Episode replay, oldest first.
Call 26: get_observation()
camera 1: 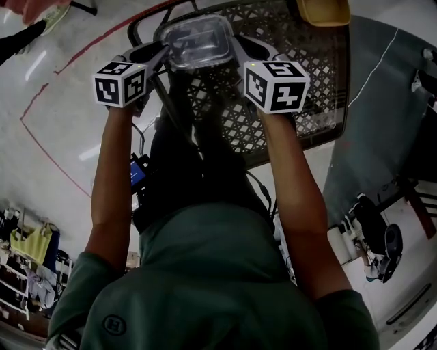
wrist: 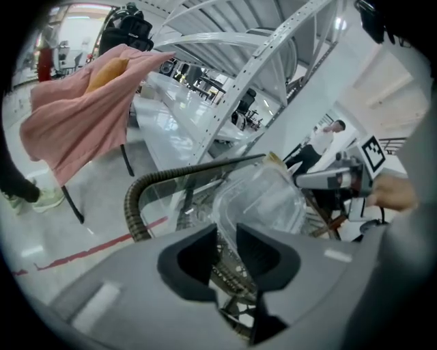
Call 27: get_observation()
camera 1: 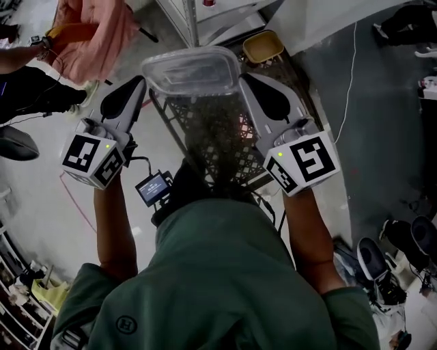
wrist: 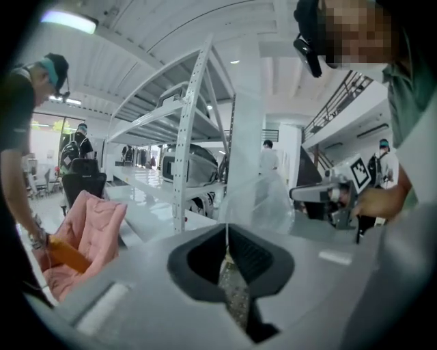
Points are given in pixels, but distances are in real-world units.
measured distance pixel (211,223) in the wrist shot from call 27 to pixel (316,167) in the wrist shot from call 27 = 4.942 m
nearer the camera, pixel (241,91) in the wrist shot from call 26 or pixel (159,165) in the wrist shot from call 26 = pixel (241,91) in the wrist shot from call 26
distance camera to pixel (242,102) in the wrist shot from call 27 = 0.750 m
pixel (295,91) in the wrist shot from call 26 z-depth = 0.516 m
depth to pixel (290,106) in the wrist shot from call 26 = 0.507 m
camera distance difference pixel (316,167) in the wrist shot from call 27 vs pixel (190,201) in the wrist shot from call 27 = 2.213 m
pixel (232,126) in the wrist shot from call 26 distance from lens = 0.788 m
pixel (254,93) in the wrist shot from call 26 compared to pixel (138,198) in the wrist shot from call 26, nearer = pixel (138,198) in the wrist shot from call 26
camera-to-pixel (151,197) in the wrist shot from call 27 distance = 1.191 m
